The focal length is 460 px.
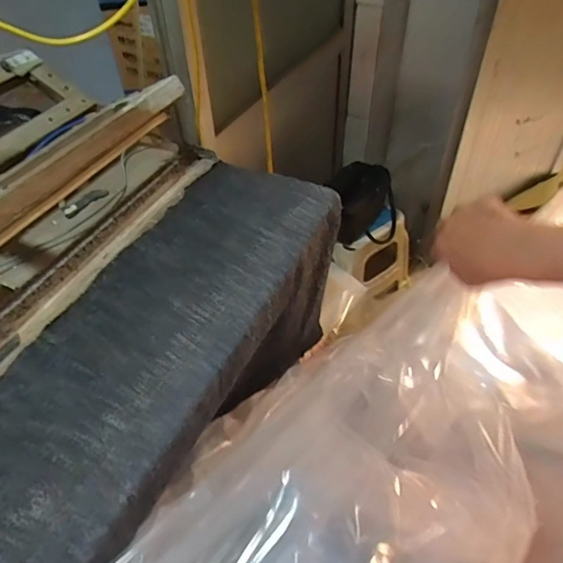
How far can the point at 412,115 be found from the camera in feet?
4.816

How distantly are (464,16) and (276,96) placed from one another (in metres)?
0.598

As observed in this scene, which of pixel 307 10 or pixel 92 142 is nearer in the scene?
pixel 92 142

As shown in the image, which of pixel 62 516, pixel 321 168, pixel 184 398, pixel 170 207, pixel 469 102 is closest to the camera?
pixel 62 516

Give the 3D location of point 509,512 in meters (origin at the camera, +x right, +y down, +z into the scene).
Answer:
(0.233, 0.237, 0.509)

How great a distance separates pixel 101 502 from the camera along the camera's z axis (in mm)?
363

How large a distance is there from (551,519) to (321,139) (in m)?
1.129

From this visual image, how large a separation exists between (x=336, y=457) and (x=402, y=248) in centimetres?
87.4

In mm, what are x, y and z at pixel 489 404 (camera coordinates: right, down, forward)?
(248, 147, 587)

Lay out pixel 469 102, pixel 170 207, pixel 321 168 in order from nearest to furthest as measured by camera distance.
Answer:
pixel 170 207, pixel 469 102, pixel 321 168

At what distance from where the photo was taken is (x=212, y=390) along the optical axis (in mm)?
441

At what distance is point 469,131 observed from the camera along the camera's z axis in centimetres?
120.6

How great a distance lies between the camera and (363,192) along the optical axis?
1.175 m

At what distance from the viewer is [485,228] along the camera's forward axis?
465 mm

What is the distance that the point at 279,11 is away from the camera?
1.265 meters

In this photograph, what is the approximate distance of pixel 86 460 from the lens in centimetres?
38.6

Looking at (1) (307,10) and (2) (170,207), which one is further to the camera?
(1) (307,10)

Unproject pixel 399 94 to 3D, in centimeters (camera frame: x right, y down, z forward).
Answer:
(37.3, -60.0, 149.4)

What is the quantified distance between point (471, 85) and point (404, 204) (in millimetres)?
489

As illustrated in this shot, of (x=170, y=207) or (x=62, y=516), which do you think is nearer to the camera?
(x=62, y=516)

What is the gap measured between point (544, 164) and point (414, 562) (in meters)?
1.475

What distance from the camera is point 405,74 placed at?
139.5cm

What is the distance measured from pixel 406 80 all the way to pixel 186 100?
2.858ft
